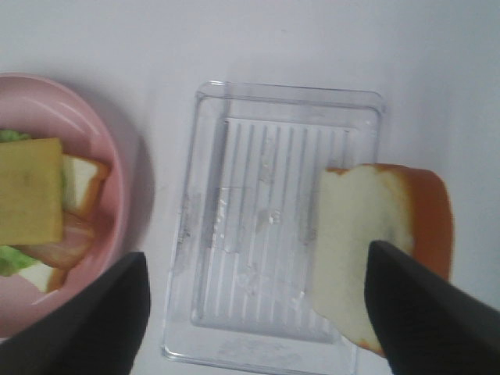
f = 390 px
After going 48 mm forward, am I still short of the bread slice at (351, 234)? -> yes
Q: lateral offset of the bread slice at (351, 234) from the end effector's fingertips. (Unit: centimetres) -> right by 6.3 cm
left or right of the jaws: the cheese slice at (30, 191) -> left
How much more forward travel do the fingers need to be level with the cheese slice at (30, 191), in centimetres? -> around 17.9 cm
